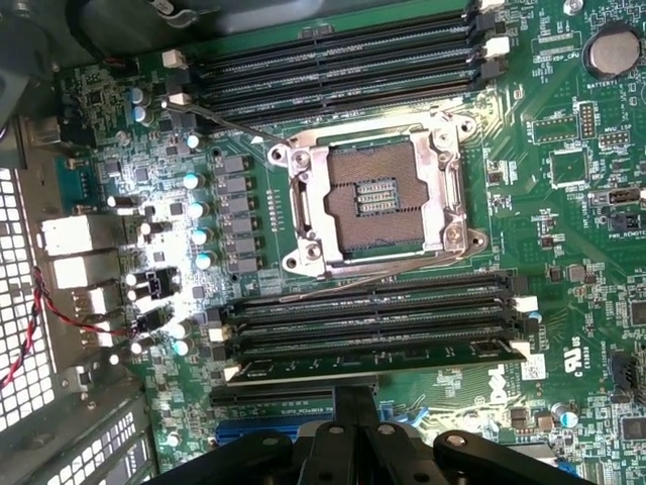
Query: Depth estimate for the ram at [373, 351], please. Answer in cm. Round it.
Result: 20 cm
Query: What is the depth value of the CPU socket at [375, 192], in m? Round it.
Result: 0.20 m
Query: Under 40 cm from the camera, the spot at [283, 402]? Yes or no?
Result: yes
